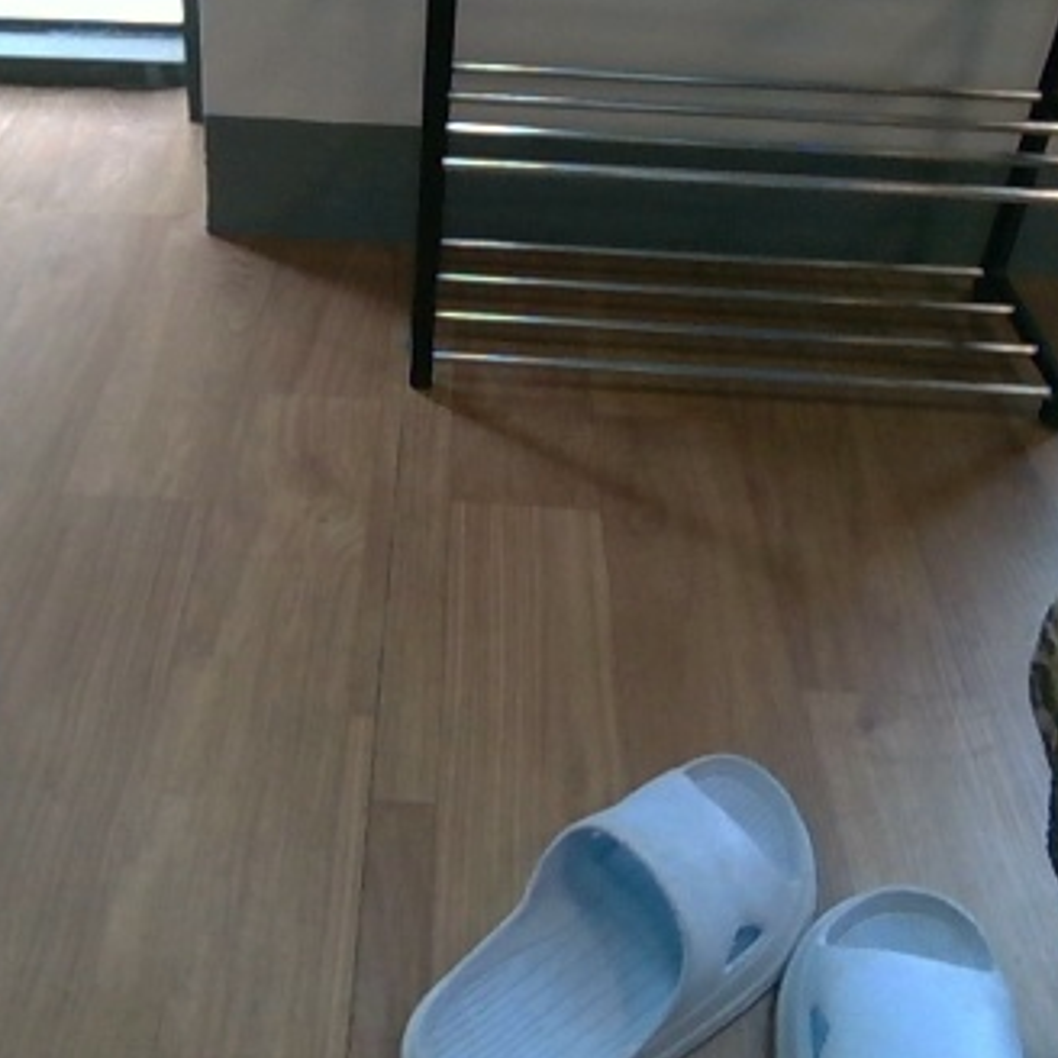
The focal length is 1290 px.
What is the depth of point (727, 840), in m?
0.596
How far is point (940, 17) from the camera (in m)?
1.056
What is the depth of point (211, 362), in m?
1.016
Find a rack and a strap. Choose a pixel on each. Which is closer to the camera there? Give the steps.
Rack: at (730, 324), depth: about 107.4 cm
Strap: at (959, 1004), depth: about 54.8 cm
Depths: 54.8 < 107.4
Closer: strap
